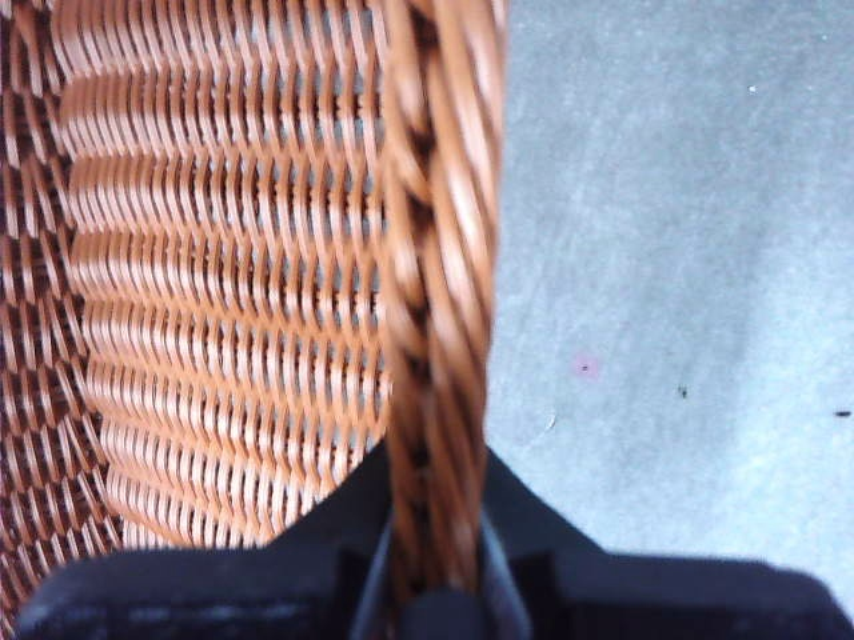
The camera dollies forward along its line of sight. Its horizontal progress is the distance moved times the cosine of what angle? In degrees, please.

68

